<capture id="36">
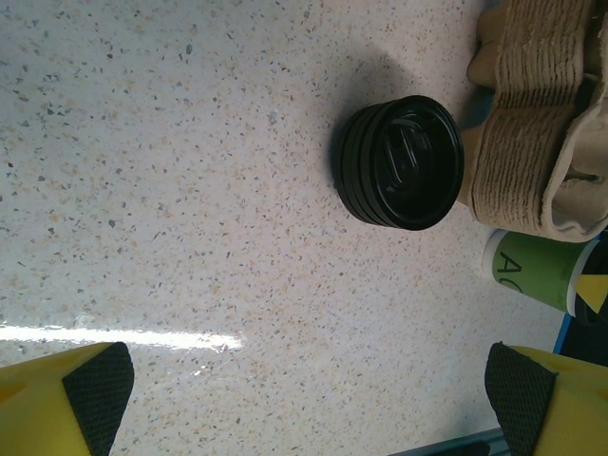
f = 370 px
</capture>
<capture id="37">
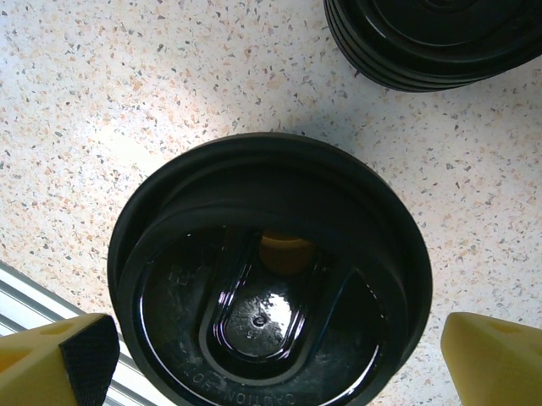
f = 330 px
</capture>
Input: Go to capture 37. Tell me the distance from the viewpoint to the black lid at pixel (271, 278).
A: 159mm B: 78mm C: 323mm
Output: B
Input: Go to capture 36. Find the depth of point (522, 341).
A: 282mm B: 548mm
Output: B
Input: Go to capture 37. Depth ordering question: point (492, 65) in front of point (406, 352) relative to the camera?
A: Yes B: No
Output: B
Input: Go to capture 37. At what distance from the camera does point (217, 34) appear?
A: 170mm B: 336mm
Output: A
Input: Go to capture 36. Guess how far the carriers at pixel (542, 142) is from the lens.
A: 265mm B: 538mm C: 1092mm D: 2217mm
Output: A
